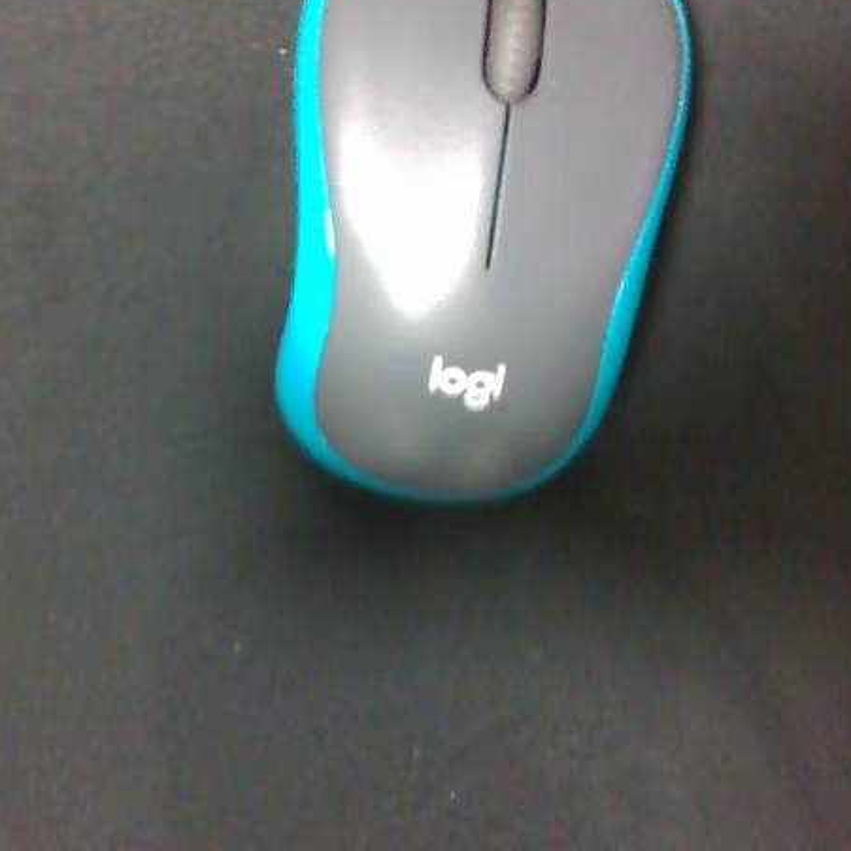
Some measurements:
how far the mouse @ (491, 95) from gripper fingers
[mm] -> Roughly 86 millimetres.
